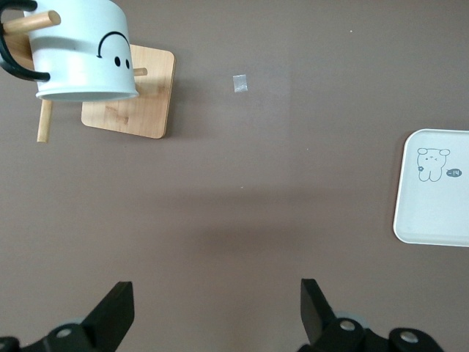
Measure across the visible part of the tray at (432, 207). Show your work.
True size ≈ 22.0 cm
Edge pixels: (431, 129), (431, 243)
Apparent size = 243 − 129 = 114 px
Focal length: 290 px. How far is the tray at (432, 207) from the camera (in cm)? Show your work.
Distance from the camera = focal length × true size / apparent size = 290 × 22.0 / 114 = 56.0 cm
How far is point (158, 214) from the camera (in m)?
0.566
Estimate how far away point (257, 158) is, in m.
0.542
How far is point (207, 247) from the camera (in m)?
0.572
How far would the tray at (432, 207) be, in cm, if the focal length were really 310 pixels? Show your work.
Distance from the camera = focal length × true size / apparent size = 310 × 22.0 / 114 = 59.8 cm
